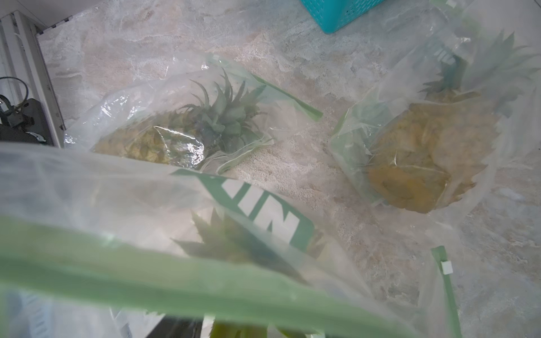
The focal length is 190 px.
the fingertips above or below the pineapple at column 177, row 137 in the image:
below
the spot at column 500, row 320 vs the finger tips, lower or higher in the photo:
lower
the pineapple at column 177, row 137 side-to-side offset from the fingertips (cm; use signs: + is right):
-10.5
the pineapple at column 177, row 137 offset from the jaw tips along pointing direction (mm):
164
